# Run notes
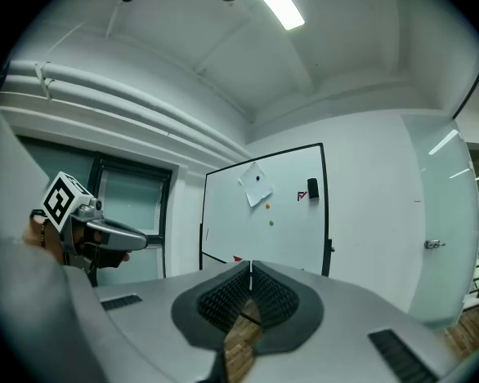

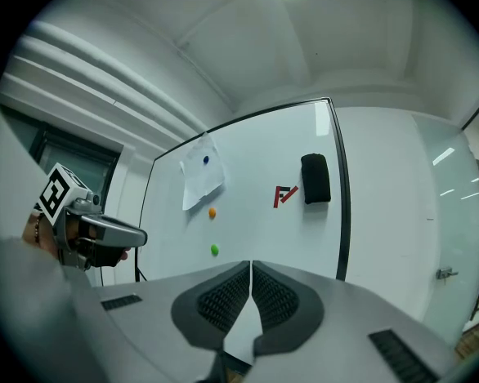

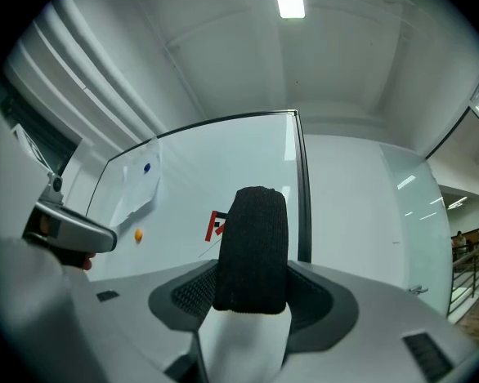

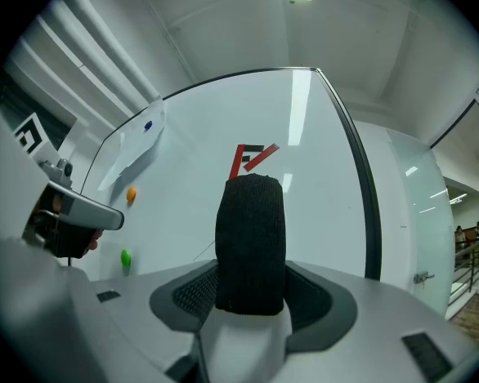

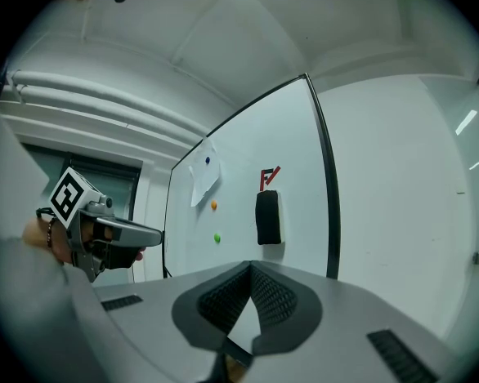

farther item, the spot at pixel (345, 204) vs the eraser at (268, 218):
The spot at pixel (345, 204).
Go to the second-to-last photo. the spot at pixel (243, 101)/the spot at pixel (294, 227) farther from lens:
The spot at pixel (243, 101).
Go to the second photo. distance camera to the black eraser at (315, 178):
0.23 metres.
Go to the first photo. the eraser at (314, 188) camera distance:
0.61 metres.
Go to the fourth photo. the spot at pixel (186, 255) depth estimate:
0.13 metres.
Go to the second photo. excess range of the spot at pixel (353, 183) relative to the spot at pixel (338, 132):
0.46 metres.
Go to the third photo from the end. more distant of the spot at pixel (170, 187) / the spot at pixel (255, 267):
The spot at pixel (170, 187).
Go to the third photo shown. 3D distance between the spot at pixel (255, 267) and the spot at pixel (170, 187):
0.29 metres.
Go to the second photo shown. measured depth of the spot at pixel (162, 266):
0.52 metres.
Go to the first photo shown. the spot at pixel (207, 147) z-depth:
1.38 metres.
